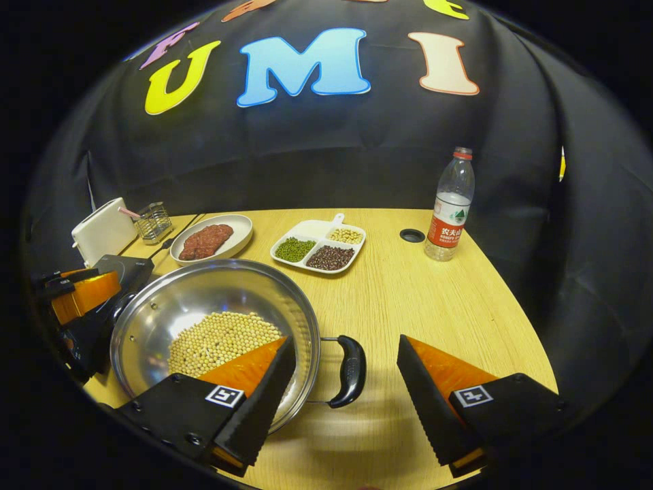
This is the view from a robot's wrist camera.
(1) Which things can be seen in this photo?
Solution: Pan, divided dish, plate of food, plastic bottle, wire basket, white box-like object, letters, table, gripper jaws
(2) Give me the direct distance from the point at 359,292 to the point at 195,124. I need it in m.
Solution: 0.710
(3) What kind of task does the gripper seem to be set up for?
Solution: Handling food or cookware on a table
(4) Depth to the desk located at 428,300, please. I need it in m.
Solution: 0.286
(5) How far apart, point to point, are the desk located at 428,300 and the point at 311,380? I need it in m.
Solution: 0.223
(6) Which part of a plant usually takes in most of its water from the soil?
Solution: The roots
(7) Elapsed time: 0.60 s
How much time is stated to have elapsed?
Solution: 0.60 s
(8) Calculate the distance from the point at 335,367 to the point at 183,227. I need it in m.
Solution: 0.613
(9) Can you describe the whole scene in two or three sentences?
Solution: A wide-angle view shows a light wooden table set against black fabric with large colourful letters on it. On the table are a metal pan holding small yellowish pieces, a plate of reddish-brown food, a white divided dish of beans or grains, and a plastic bottle. Black and orange gripper jaws reach in from the bottom of the view.
